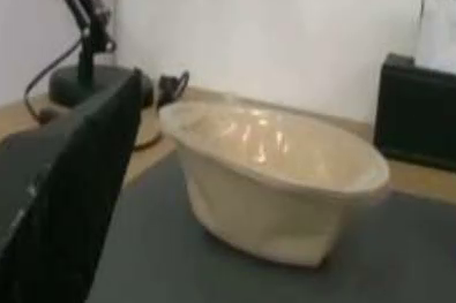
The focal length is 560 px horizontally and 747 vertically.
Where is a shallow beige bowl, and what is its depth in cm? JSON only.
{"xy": [277, 179], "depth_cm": 40.5}
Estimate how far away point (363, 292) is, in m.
0.433
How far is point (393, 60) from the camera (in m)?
0.783
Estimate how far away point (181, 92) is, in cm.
87.6
